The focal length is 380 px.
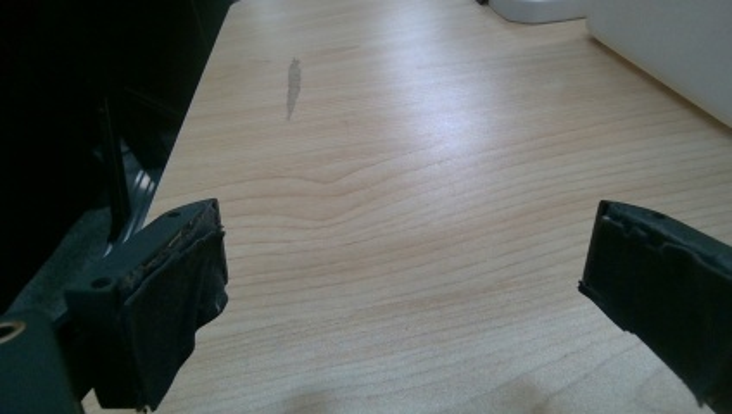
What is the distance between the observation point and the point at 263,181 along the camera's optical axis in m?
0.187

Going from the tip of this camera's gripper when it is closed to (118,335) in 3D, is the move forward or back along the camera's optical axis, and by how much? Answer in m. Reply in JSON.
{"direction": "back", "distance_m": 0.055}

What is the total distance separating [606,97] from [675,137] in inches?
1.70

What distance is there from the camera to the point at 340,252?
15.0 centimetres

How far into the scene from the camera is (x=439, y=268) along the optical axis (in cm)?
14.0

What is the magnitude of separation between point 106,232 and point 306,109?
39.48 inches

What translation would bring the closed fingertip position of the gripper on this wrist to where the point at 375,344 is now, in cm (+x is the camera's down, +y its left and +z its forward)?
(3.7, 0.7, 0.9)

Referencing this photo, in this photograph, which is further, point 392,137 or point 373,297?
point 392,137

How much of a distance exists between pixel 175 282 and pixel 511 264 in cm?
11.3

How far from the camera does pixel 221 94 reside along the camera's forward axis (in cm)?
25.9

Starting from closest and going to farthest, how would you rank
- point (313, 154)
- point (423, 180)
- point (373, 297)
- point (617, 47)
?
point (373, 297)
point (423, 180)
point (313, 154)
point (617, 47)

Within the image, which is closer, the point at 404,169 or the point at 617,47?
the point at 404,169

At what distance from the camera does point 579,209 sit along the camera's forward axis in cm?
15.4

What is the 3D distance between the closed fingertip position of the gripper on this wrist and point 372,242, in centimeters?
4.0

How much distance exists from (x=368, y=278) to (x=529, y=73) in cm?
18.1

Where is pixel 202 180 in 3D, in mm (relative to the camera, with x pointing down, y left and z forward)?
(-14, 84, 193)

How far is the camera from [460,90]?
23.1 cm

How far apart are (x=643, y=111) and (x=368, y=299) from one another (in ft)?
0.592

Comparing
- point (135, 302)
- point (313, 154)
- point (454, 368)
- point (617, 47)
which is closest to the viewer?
point (135, 302)

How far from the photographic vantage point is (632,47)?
0.734ft

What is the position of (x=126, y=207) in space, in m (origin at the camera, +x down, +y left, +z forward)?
(0.001, 0.673, 1.047)

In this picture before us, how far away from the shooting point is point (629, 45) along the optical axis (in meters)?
0.226

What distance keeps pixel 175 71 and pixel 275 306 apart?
1.108 metres

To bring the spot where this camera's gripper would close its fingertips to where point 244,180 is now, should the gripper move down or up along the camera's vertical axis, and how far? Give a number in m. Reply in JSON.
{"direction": "up", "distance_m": 0.021}

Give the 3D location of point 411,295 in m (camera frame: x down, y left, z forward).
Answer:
(0.032, -0.016, 0.133)

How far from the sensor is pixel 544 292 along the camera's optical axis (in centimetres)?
12.9

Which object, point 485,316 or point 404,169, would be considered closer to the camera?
point 485,316
